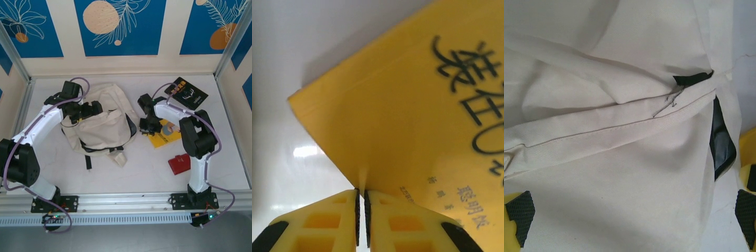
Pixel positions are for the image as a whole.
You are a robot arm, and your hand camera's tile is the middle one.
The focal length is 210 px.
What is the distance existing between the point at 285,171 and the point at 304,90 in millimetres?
48

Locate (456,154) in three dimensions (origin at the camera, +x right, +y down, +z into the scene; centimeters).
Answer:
(3.3, 1.2, 8.8)

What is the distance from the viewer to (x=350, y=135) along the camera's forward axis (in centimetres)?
8.5

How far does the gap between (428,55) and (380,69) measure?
1.7 cm

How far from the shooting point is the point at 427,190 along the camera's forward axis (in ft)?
0.310

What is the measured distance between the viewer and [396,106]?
0.262 ft

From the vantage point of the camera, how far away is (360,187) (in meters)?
0.094

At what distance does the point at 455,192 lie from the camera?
0.095m

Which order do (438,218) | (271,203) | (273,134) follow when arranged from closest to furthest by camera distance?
1. (438,218)
2. (273,134)
3. (271,203)

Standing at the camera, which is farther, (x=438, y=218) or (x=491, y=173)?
(x=491, y=173)

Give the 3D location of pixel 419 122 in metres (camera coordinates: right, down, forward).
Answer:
(0.016, -0.001, 0.082)

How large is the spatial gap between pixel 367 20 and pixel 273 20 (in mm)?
33

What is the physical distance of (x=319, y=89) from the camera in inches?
3.08

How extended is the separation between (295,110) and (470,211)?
9.1 cm

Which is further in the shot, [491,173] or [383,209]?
[491,173]

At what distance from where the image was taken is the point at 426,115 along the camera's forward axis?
81 millimetres

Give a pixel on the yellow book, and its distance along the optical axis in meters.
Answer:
(430, 120), 0.082 meters

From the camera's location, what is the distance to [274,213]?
0.389ft
